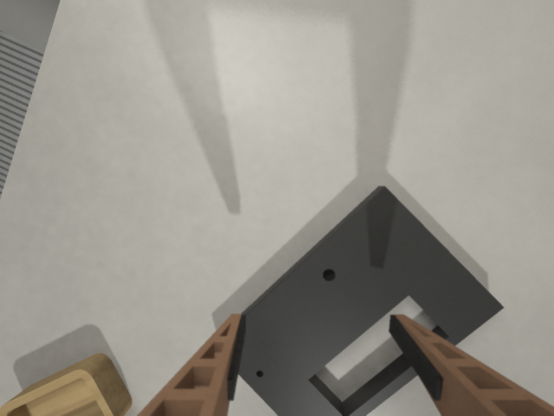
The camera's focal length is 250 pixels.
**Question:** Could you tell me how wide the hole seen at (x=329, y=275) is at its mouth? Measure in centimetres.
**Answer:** 0.7

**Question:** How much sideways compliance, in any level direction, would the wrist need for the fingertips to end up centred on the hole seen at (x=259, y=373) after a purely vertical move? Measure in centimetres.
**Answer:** 5.3

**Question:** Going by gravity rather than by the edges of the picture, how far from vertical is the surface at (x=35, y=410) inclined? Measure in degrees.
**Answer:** 90

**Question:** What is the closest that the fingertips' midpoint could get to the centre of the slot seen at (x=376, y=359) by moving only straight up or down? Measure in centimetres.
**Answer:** 4.5

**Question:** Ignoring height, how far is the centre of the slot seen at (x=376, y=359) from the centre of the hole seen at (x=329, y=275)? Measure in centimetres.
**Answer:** 5.2

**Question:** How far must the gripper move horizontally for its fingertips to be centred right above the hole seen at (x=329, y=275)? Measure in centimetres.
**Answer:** 1.6

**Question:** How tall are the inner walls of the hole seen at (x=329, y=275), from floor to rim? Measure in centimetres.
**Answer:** 0.9

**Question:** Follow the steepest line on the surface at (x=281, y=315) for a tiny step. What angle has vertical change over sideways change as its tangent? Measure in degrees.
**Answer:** 0

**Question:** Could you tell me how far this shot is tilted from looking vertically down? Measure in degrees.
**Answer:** 7

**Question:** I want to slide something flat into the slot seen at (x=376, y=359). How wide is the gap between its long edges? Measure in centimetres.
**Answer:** 3.0

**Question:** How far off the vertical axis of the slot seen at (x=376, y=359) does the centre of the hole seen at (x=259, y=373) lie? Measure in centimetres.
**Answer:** 6.4

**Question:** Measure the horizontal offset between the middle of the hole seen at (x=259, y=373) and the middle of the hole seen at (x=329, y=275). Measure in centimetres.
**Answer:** 6.9

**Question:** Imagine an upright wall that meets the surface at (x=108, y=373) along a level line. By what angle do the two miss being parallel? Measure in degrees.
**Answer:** 0

